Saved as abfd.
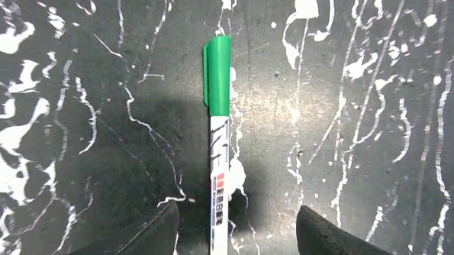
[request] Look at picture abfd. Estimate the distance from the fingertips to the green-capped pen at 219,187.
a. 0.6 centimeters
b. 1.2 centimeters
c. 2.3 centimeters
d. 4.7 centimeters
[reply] c. 2.3 centimeters
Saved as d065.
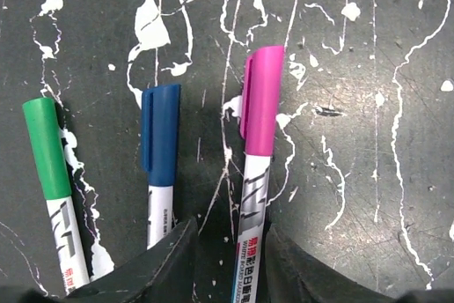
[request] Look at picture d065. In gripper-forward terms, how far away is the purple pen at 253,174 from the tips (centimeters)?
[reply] 1.1 centimeters.
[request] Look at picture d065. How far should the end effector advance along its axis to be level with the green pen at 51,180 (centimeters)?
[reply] 1.2 centimeters.
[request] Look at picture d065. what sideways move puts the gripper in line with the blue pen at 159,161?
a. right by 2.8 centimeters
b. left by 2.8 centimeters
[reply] b. left by 2.8 centimeters
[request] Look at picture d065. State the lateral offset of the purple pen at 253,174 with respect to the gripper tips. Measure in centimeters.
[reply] Right by 1.0 centimeters.
